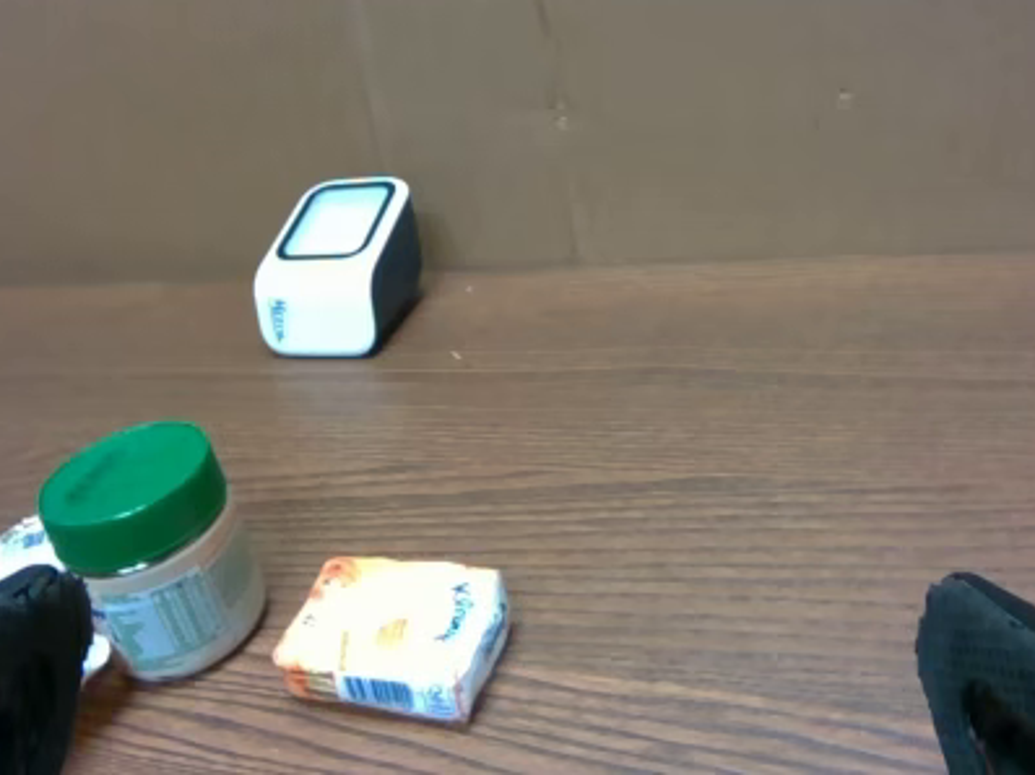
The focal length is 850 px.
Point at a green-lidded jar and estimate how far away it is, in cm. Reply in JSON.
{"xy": [139, 513], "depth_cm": 30.4}
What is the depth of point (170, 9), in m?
0.669
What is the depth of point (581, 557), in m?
0.367
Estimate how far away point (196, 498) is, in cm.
32.0
